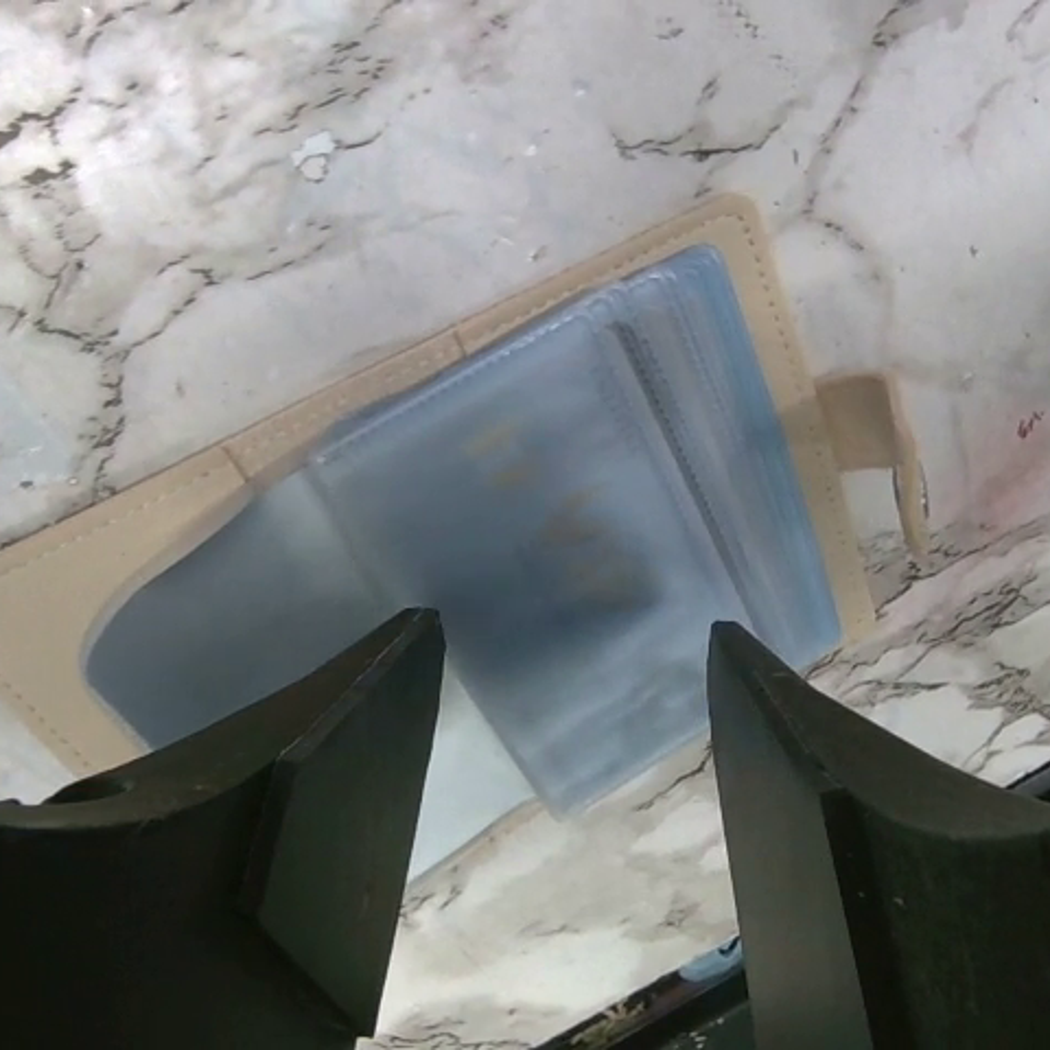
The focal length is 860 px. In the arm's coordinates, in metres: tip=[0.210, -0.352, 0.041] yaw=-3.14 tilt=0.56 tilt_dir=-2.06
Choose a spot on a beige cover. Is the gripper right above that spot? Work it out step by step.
Beige cover: pixel (20, 613)
Going straight down, the gripper lands at: (546, 605)
Error right in the picture ≈ -0.091 m
Error up in the picture ≈ 0.006 m
Picture right, in the arm's axes = (cos(yaw), sin(yaw)) = (cos(-3.14), sin(-3.14)) = (-1.000, -0.002)
Picture up, in the arm's axes = (-sin(yaw), cos(yaw)) = (0.002, -1.000)
Move = error right · picture right + error up · picture up = -0.091 · (-1.000, -0.002) + 0.006 · (0.002, -1.000) = (0.091, -0.006) m
New position = tip + move = (0.210, -0.352) + (0.091, -0.006) = (0.301, -0.358) m
Length of the move = √(0.091² + (-0.006)²) = 0.091 m
Lined up (within 0.02 m)? 0.091 ≥ 0.02, so no
